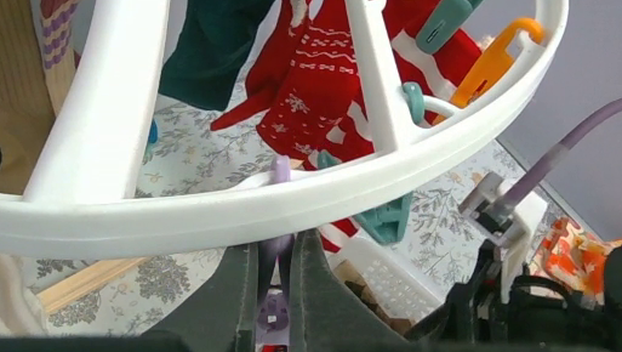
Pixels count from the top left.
The camera sees the point at (20, 220) at a depth of 11 centimeters.
Measured in 3D, the distance from the point at (127, 185) to the point at (40, 226) is 2 centimeters.
The distance from the camera to the point at (123, 220) comes out to 11 centimeters.
The point at (581, 240) has a depth from the camera of 75 centimeters.
The distance between the lens and the point at (503, 148) is 85 centimeters.
The point at (230, 163) lies at roughly 69 centimeters from the camera.
